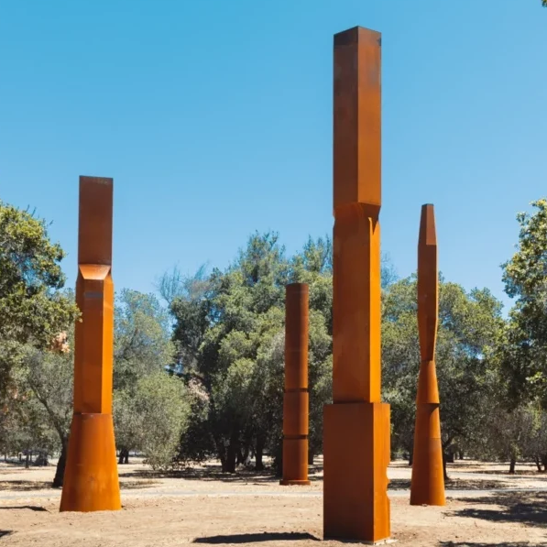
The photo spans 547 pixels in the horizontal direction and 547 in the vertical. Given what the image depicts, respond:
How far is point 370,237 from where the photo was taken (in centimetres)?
1231

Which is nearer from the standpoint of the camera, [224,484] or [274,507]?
[274,507]

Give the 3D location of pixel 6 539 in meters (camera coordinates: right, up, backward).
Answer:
(-4.10, -4.09, -12.47)

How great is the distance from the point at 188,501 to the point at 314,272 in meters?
29.5

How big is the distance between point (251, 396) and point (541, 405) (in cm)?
1548

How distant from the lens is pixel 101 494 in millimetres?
16498

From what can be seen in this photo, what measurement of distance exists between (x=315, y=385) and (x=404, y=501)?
13.9m

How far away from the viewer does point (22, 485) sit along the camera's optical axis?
31.5 m

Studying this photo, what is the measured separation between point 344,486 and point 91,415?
6911mm

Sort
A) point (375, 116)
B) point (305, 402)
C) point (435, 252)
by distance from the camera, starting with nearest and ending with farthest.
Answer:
point (375, 116)
point (435, 252)
point (305, 402)

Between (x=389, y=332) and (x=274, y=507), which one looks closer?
(x=274, y=507)

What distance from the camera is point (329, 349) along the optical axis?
36.2 m

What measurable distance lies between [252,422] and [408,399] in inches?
383

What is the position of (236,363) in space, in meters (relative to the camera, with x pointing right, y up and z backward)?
(-1.66, -4.06, -36.88)

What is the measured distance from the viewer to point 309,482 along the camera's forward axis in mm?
28005

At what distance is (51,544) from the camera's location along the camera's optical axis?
11.7m

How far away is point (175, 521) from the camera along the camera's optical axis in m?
14.9

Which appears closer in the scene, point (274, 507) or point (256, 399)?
point (274, 507)

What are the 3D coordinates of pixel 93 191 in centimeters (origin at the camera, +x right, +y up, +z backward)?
(-391, 178, -1783)

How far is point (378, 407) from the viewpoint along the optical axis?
11.7m

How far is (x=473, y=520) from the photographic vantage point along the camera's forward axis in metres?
15.0

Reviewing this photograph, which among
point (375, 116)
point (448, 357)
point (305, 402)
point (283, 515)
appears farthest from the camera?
point (448, 357)

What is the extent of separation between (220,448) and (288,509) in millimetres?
24954
